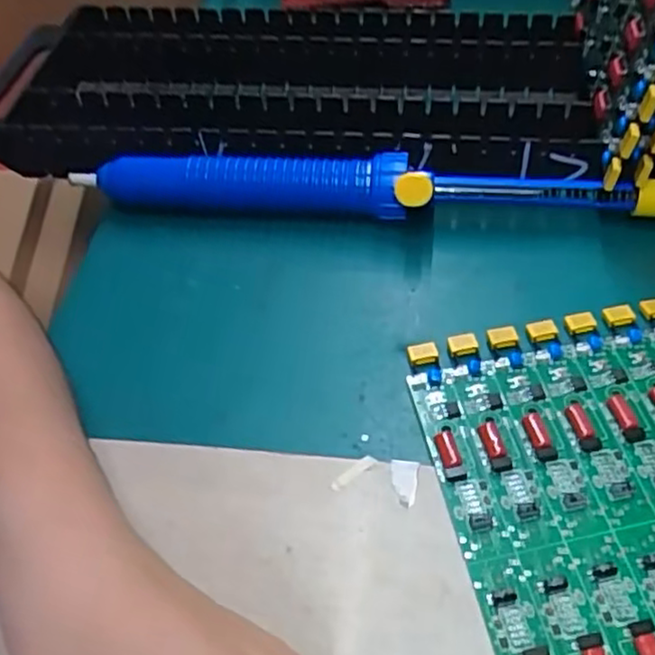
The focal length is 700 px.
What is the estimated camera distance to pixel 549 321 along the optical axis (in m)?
0.316

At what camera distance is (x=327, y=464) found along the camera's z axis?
0.921ft

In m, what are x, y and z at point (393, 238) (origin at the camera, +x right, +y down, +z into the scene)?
(0.035, -0.045, 0.365)

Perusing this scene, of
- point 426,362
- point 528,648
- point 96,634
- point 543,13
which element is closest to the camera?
point 96,634

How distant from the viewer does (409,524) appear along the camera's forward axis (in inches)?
10.21

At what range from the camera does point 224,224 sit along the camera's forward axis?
38.3cm

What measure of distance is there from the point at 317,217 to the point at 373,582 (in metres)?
0.198

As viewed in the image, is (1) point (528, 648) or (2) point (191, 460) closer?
(1) point (528, 648)

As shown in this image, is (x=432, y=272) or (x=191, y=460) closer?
(x=191, y=460)

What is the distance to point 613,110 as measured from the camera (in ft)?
1.162

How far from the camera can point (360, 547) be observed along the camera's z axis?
254 mm

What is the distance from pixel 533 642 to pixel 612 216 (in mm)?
222

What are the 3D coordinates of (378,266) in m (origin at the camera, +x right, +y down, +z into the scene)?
(0.027, -0.030, 0.360)

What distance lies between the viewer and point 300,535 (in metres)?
0.261

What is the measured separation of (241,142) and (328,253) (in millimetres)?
77

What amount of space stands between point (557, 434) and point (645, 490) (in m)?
0.040

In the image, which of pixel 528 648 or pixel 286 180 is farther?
pixel 286 180

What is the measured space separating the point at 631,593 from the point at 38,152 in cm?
36.6

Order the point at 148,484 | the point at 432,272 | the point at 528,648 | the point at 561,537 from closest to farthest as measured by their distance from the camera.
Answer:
the point at 528,648 → the point at 561,537 → the point at 148,484 → the point at 432,272

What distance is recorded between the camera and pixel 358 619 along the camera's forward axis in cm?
23.8

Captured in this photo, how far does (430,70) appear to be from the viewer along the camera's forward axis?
0.444 m

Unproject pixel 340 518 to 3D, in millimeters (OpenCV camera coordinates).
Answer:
(5, 74, 264)

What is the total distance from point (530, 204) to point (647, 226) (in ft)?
0.197
